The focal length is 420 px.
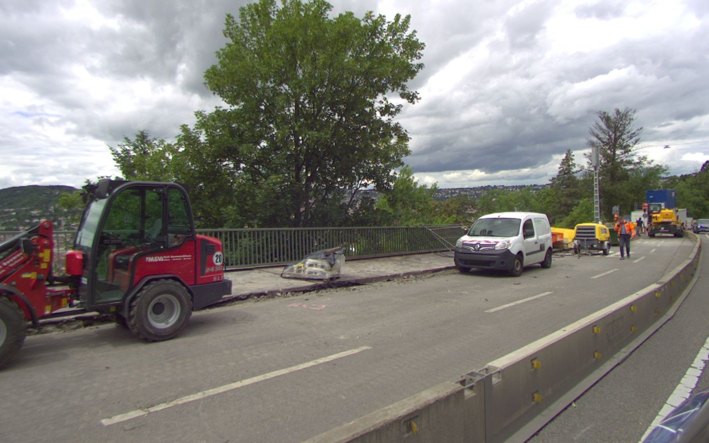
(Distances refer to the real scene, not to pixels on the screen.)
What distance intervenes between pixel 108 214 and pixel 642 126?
70015 millimetres

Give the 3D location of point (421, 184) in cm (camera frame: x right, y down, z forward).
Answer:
(437, -234, 2838)

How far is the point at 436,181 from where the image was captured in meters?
30.0

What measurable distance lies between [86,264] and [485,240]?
33.4ft

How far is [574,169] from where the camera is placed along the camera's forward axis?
66946mm

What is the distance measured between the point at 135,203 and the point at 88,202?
92 cm

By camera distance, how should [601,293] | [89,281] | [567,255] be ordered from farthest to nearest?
[567,255] > [601,293] > [89,281]

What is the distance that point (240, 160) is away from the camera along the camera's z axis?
1530cm

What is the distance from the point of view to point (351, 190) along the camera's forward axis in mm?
18845

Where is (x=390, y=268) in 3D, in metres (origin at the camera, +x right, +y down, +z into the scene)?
(0.98, 1.29, 12.07)

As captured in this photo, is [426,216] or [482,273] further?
[426,216]

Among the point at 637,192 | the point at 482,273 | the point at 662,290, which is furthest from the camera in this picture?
the point at 637,192

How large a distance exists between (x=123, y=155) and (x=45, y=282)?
1891 centimetres

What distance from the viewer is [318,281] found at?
9593 mm

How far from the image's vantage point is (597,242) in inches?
751

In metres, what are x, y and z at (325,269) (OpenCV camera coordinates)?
(-0.68, 1.04, 9.70)

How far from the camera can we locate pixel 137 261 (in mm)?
5192

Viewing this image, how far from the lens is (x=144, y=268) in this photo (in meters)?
5.33

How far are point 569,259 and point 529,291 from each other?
27.5ft

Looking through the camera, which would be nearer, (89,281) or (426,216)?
(89,281)

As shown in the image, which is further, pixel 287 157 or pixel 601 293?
pixel 287 157

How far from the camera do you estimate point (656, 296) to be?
20.8ft

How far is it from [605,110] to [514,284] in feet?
208
